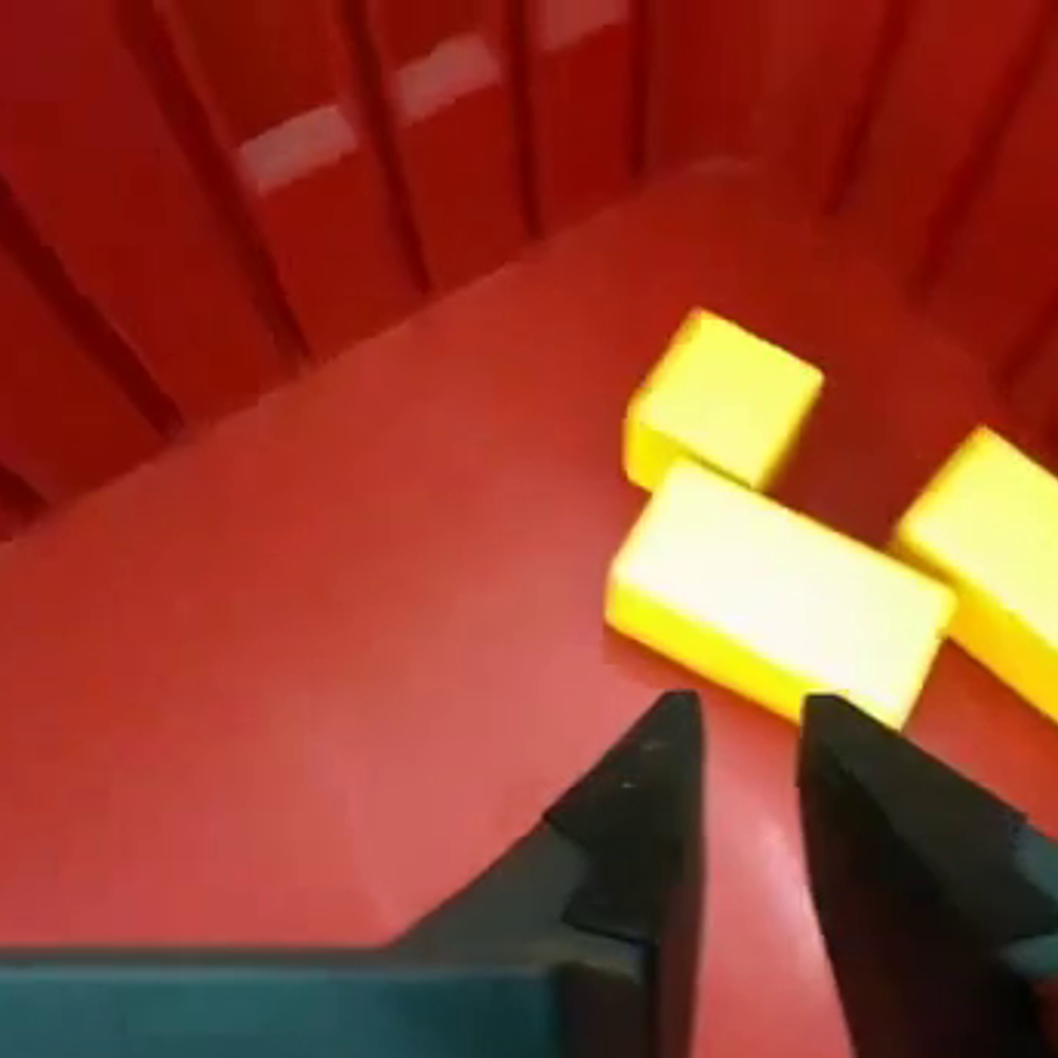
<question>What is the longest dimension of the yellow block at pixel (x=751, y=595)? Measure in inches. Leave out the unit.</question>
<answer>2.4</answer>
<question>How much jaw opening does the yellow block at pixel (x=751, y=595) require? Measure in inches. Leave out the unit.</question>
<answer>1.5</answer>
<question>Range to the yellow block at pixel (x=751, y=595)? Measure in inches. Leave out the unit.</question>
<answer>7.6</answer>
